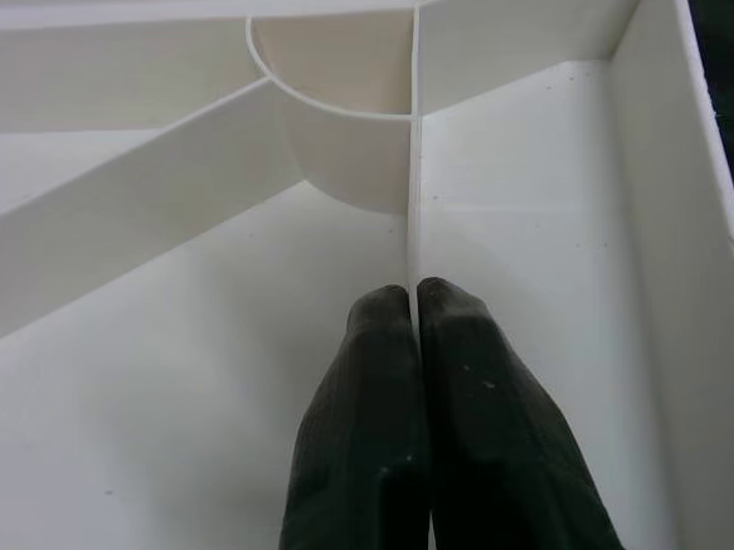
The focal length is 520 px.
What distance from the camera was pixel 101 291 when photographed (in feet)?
0.461

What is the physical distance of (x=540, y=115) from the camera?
141 mm

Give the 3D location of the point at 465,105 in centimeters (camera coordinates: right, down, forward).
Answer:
(2.8, -4.8, 14.6)

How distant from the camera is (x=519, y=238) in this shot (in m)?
0.127

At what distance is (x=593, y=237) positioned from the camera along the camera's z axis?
12.4cm

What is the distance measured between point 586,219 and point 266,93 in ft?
0.272

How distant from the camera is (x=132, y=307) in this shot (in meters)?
0.137

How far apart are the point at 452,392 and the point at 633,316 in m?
0.072

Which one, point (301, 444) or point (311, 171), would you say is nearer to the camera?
point (301, 444)

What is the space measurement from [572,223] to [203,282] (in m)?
0.096

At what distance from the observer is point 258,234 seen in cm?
13.9

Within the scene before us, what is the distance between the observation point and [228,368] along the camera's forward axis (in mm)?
124

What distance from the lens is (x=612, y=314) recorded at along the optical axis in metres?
0.116

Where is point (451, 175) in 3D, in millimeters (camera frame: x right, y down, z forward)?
(22, -26, 136)

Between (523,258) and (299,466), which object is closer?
(299,466)

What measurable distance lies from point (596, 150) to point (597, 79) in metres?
0.024

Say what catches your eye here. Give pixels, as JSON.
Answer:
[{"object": "thin rib", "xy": [413, 144]}]

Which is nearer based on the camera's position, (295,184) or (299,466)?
(299,466)
